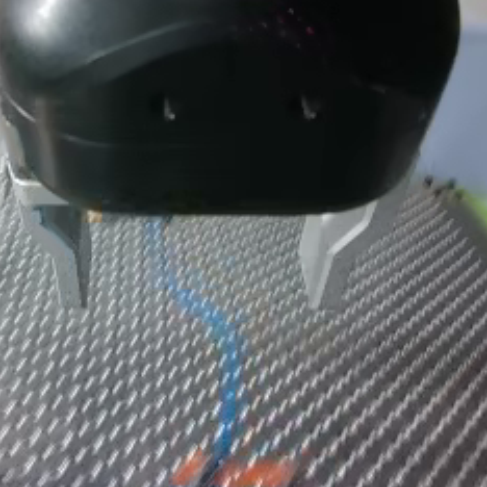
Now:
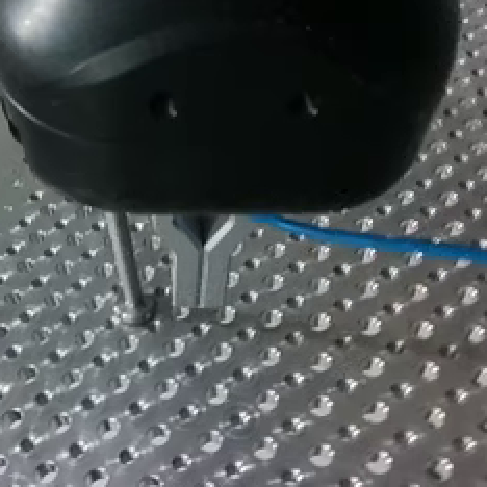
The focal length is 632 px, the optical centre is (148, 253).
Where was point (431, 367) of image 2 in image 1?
out of view
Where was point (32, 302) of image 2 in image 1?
out of view
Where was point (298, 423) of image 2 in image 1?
out of view
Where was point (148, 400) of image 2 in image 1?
out of view
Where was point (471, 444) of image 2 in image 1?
out of view
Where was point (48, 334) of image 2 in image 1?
out of view
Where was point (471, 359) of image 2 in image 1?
out of view
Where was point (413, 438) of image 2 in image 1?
out of view
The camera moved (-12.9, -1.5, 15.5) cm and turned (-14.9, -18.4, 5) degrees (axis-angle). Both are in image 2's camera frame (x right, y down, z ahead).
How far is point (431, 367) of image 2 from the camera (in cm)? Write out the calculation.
Match in image 1: out of view, so can't triangulate
Estimated depth ≈ 25.2 cm
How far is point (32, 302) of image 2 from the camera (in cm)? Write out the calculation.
Match in image 1: out of view, so can't triangulate
Estimated depth ≈ 29.6 cm
